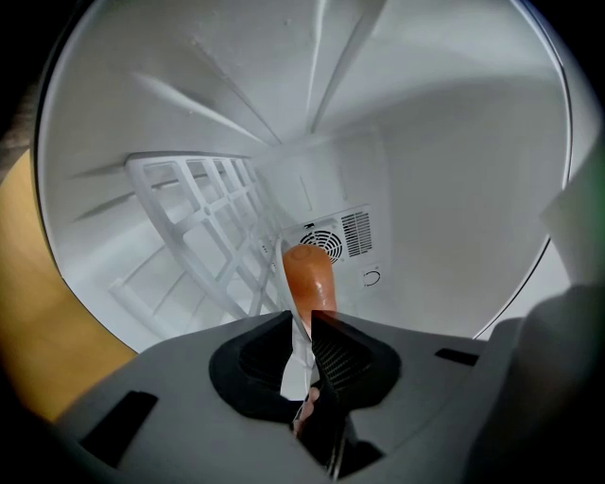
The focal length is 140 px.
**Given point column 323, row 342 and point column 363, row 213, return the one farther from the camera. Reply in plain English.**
That would be point column 363, row 213.

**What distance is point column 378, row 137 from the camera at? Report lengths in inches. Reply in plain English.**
Around 6.5 inches.

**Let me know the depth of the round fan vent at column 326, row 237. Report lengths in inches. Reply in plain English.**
Around 9.6 inches.

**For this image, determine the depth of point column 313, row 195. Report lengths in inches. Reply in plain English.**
Around 8.5 inches.

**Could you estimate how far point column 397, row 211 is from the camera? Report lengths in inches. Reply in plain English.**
That's 8.1 inches.

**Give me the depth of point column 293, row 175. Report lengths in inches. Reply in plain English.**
7.9 inches from the camera.

